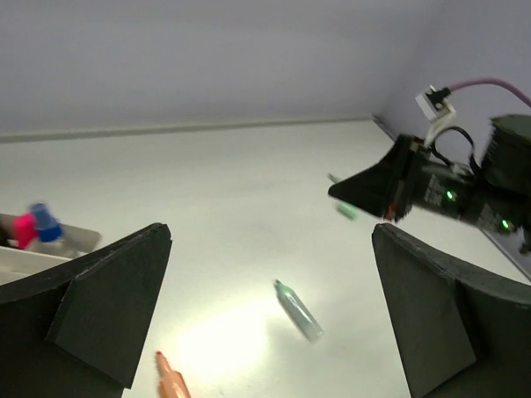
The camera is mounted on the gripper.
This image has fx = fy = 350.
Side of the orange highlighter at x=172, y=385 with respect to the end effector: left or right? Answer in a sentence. I'm going with left.
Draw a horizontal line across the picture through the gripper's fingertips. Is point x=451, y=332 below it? Yes.
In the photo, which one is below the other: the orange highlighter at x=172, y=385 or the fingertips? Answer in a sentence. The orange highlighter at x=172, y=385 appears below the fingertips in the photo.
